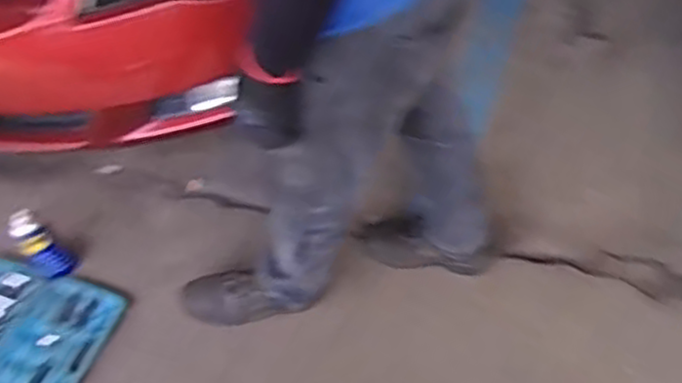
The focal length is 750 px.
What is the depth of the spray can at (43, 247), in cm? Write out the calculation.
Edges: (9, 217), (71, 274)
Physical size ≈ 18.6 cm
Apparent size = √((71 - 9)² + (274 - 217)²) = 84 px
Depth = focal length × physical size / apparent size = 750 × 18.6 / 84 = 166.1 cm
